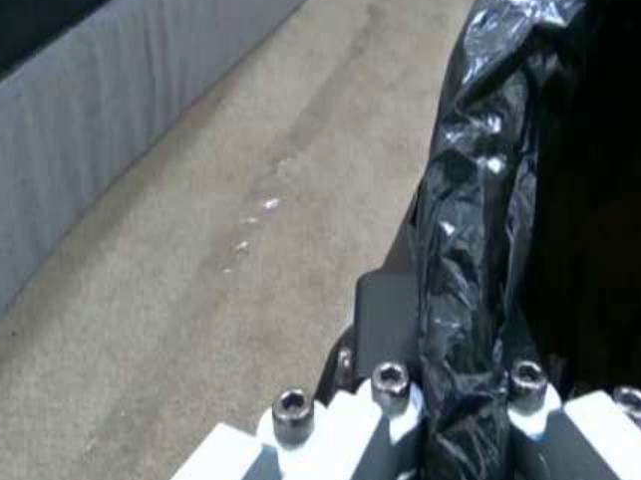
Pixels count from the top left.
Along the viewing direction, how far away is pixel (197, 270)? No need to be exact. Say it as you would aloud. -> Sixty-two centimetres.
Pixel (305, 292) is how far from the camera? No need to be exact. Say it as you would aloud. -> Sixty-two centimetres.
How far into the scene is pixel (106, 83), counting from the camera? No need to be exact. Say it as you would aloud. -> Sixty-one centimetres.
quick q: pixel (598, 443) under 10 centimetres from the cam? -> Yes.
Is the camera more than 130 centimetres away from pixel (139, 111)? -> No.
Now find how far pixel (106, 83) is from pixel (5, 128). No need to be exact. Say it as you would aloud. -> Fourteen centimetres.
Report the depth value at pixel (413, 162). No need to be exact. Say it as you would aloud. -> Eighty centimetres.
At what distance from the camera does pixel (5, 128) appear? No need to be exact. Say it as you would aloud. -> Forty-nine centimetres.
